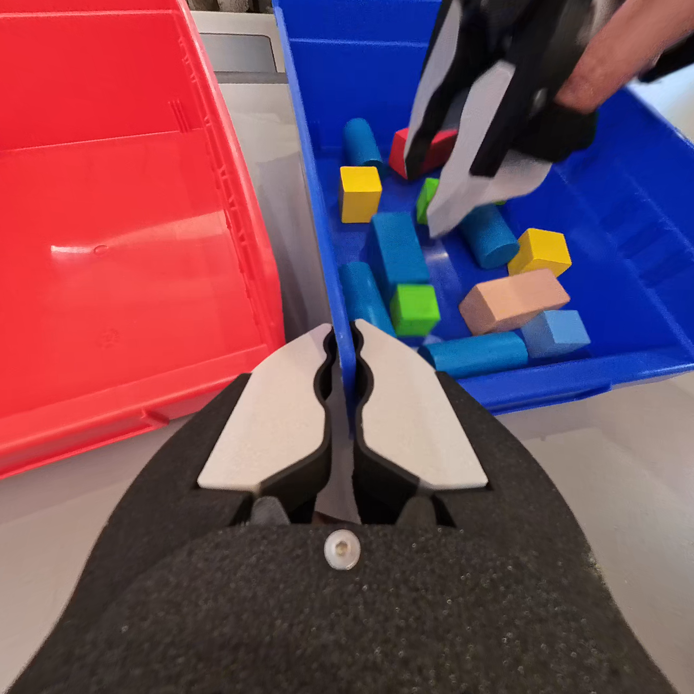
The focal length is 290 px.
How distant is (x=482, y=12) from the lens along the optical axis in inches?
5.53

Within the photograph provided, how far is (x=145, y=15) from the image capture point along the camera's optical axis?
0.212m

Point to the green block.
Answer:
(426,188)

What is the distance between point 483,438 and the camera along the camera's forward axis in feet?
0.239

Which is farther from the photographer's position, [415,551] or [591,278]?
[591,278]

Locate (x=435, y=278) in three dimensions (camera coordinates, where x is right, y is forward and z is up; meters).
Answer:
(0.071, 0.232, 0.055)

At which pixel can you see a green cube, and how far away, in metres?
(414,308), 0.183 metres

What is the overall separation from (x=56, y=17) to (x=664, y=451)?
50.2cm

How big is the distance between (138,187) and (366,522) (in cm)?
30.6

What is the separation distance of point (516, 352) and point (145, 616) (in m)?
0.192

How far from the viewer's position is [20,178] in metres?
0.235

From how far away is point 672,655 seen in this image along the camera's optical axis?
0.480ft

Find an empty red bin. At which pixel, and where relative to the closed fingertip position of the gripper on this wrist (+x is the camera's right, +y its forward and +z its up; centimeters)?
(112, 225), offset (-17.9, 8.2, 8.4)

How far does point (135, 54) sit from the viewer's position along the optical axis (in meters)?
0.226

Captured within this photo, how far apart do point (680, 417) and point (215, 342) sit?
1.061 feet

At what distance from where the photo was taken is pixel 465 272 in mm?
237

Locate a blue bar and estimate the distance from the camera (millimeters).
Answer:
(400, 249), 200 millimeters

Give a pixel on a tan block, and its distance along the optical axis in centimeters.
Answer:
[512,300], 19.3 centimeters

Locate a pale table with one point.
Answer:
(563, 488)

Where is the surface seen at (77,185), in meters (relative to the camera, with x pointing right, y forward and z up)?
(-0.220, 0.238, 0.132)

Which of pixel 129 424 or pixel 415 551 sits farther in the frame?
pixel 129 424

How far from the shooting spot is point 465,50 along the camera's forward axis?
152 millimetres

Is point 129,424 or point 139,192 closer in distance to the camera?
point 129,424
